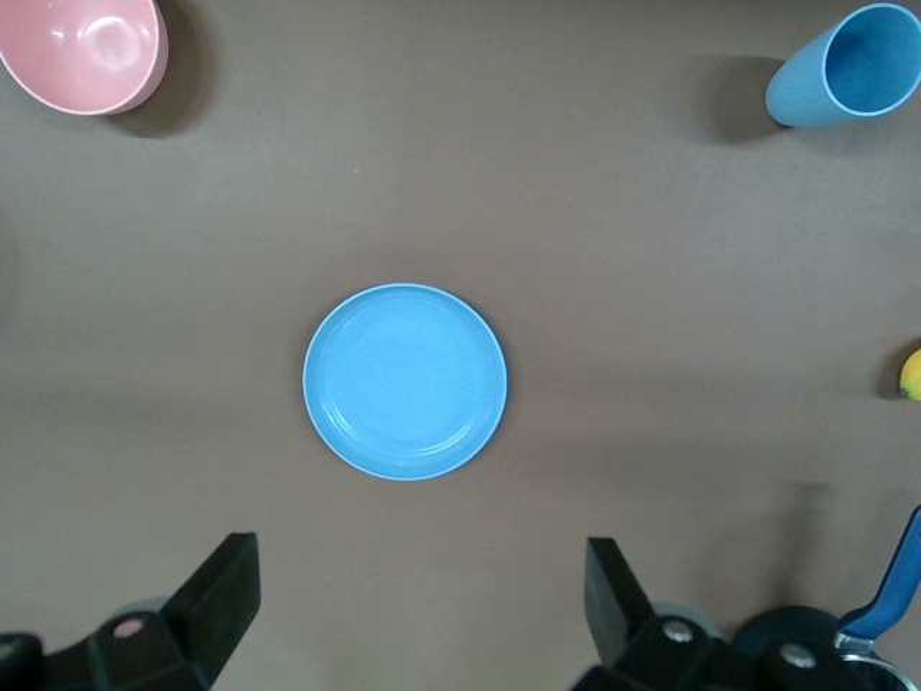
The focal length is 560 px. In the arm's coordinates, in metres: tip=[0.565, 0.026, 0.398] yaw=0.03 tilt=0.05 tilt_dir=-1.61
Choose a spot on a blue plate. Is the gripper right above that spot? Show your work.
Blue plate: pixel (405, 366)
Where the gripper would land: (450, 342)
Offset right in the picture ≈ -0.046 m
Offset up in the picture ≈ -0.024 m
Picture right, in the arm's axes = (cos(yaw), sin(yaw)) = (cos(0.03), sin(0.03)) = (1.000, 0.030)
Picture up, in the arm's axes = (-sin(yaw), cos(yaw)) = (-0.030, 1.000)
Move = offset right × picture right + offset up × picture up = -0.046 × (1.000, 0.030) + (-0.024) × (-0.030, 1.000) = (-0.045, -0.025) m
Goal = tip + move = (0.565, 0.026) + (-0.045, -0.025) = (0.520, 0.001) m
Length of the move = √((-0.045)² + (-0.025)²) = 0.051 m
Lined up (within 0.02 m)? 0.051 ≥ 0.02, so no
